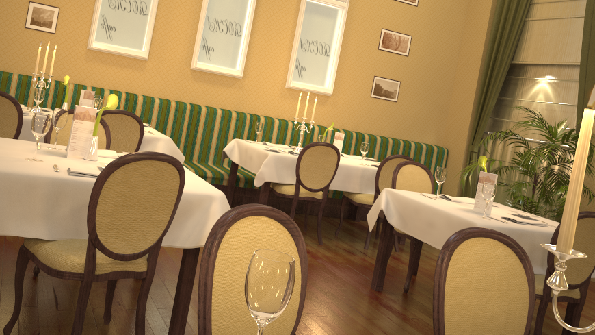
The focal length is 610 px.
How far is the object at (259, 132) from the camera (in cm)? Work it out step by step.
Edge pixels: (260, 121), (256, 141)
Actual span ≈ 22.9 cm
Apparent span = √((260 - 256)² + (141 - 121)²) = 20 px
Distance from the camera = focal length · actual span / apparent span = 610 · 22.9 / 20 = 698.5 cm
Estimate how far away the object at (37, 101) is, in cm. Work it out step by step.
Edge pixels: (40, 85), (34, 116)
Actual span ≈ 27.1 cm
Apparent span = √((40 - 34)² + (116 - 85)²) = 32 px
Distance from the camera = focal length · actual span / apparent span = 610 · 27.1 / 32 = 516.6 cm
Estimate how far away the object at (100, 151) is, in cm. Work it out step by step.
Edge pixels: (67, 152), (118, 153)
Actual span ≈ 29.3 cm
Apparent span = √((118 - 67)² + (153 - 152)²) = 51 px
Distance from the camera = focal length · actual span / apparent span = 610 · 29.3 / 51 = 350.5 cm
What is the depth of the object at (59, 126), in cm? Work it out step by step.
Edge pixels: (67, 110), (53, 147)
Actual span ≈ 22.6 cm
Apparent span = √((67 - 53)² + (147 - 110)²) = 40 px
Distance from the camera = focal length · actual span / apparent span = 610 · 22.6 / 40 = 344.6 cm
